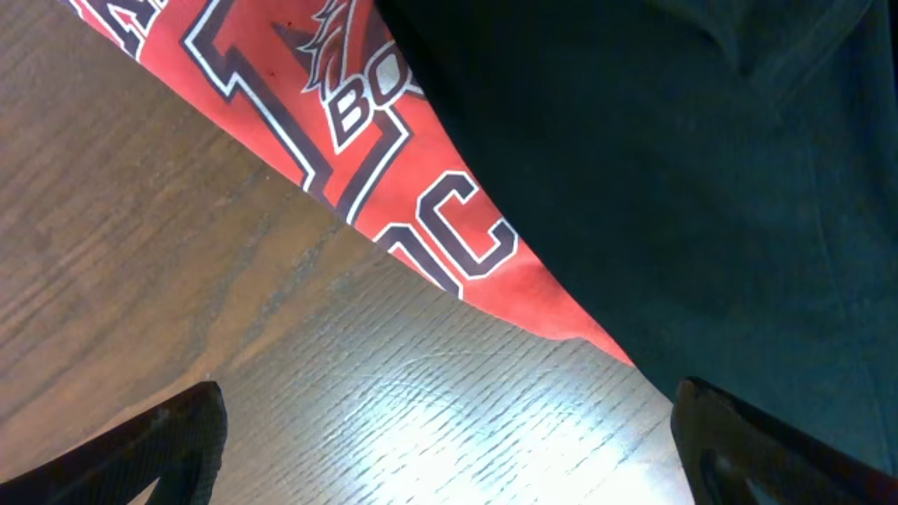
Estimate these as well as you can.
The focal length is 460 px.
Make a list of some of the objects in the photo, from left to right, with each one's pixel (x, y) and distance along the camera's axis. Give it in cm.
red printed cloth: [322, 91]; 19.7 cm
black cloth: [714, 184]; 20.2 cm

